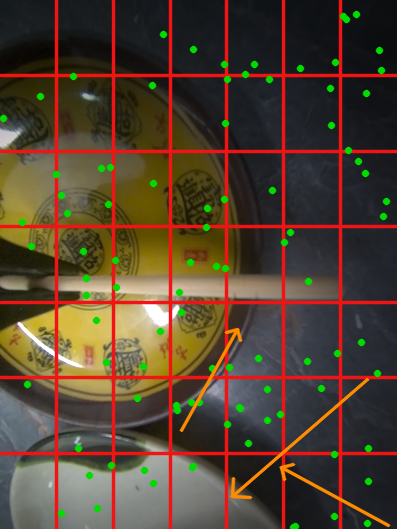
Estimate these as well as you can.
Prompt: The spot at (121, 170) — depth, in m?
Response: Approx. 0.091m.

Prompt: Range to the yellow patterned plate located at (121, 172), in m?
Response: Approx. 0.091m.

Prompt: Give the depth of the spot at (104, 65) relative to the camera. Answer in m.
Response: Approx. 0.078m.

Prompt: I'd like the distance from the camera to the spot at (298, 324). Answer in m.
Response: Approx. 0.085m.

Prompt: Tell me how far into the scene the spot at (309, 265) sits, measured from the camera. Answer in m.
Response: Approx. 0.082m.

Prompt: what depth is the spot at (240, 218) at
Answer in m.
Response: Approx. 0.072m.

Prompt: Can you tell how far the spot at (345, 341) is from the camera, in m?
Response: Approx. 0.082m.

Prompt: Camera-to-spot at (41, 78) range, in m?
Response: Approx. 0.086m.

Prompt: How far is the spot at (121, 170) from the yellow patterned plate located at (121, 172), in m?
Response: Approx. 0.001m.

